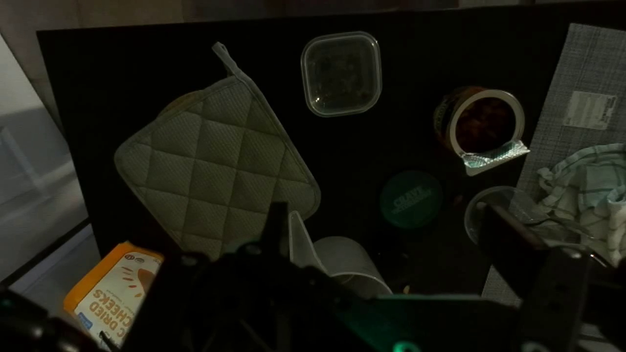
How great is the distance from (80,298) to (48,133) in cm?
92.4

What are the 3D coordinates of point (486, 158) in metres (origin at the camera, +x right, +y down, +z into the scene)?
(0.193, -0.022, 0.407)

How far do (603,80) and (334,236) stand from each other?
399mm

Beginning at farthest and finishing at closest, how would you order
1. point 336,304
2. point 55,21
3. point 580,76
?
point 55,21 → point 580,76 → point 336,304

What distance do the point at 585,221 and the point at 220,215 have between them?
0.479 m

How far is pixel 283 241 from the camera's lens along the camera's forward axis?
138 millimetres

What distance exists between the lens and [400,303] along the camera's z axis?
94 millimetres

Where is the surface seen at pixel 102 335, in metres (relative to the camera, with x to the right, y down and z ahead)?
(-0.248, 0.184, 0.417)

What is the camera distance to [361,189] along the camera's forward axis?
0.489 meters

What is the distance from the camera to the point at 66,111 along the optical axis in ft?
1.455

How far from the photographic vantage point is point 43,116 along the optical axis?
44.06 inches

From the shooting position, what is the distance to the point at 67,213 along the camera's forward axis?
3.599ft

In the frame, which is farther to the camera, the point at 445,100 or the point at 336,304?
the point at 445,100

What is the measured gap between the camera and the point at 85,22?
1.051 metres

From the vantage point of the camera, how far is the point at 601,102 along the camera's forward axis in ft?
1.514

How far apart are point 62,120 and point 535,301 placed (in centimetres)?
52.7

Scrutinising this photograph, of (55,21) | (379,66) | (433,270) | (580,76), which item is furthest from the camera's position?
(55,21)

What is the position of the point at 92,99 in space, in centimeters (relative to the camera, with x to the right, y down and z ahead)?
(-27.4, -9.6, 44.0)

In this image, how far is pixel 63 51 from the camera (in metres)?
0.421

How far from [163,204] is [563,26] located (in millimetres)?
544

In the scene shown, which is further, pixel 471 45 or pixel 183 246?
pixel 183 246

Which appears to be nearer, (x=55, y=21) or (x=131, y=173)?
(x=131, y=173)

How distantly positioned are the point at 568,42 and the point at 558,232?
0.854ft
